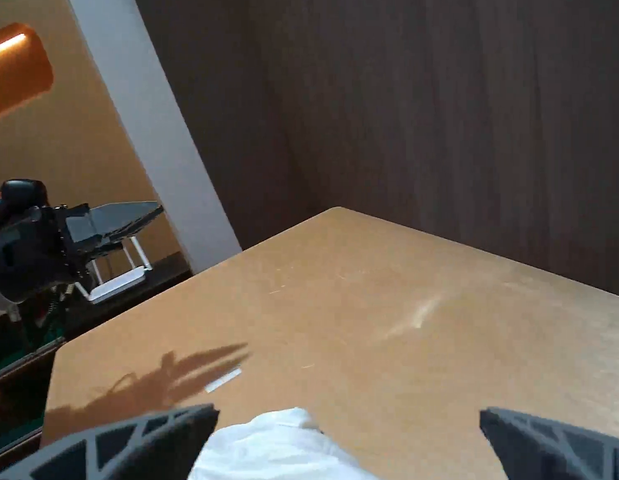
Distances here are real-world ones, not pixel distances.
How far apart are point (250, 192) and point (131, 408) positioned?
201.1 cm

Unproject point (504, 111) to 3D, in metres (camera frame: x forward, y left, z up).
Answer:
(1.023, -0.501, 0.346)

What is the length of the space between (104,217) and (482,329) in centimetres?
38.6

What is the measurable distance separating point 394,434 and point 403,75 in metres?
1.249

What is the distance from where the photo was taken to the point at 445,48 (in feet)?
3.651

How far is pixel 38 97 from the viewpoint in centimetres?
179.3

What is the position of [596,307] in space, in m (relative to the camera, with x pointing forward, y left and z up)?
(0.349, -0.277, -0.060)

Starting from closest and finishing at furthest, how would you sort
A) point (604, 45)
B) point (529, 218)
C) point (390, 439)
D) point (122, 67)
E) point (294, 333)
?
point (390, 439), point (294, 333), point (604, 45), point (529, 218), point (122, 67)

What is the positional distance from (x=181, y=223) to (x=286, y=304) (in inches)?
46.96

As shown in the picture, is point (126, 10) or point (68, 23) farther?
point (68, 23)

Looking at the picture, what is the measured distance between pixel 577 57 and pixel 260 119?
1.779m

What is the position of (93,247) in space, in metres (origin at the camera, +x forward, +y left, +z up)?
(0.399, 0.212, -0.004)

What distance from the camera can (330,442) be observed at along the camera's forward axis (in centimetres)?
31.1

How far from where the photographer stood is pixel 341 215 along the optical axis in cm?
80.0

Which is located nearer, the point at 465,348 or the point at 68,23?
the point at 465,348

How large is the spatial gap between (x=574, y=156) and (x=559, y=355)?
77.0 centimetres

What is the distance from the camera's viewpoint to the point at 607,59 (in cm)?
73.5

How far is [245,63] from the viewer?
88.06 inches

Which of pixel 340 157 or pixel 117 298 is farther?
pixel 340 157

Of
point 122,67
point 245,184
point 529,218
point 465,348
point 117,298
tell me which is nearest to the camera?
point 465,348

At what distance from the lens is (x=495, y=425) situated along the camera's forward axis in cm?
9.0

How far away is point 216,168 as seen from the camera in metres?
2.310

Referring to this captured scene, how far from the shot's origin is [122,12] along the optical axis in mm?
1382
